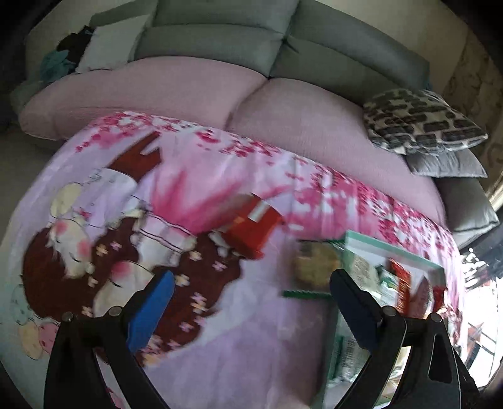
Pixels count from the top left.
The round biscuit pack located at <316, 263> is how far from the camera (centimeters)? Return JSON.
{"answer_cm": 20.3}
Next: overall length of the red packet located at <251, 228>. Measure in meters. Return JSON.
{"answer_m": 0.066}
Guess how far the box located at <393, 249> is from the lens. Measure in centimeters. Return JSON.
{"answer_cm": 23.6}
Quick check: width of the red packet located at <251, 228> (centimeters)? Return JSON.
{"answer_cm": 4.5}
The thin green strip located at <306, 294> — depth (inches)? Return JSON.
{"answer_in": 7.6}
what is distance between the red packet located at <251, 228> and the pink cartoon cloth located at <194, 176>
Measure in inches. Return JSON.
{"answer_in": 4.6}
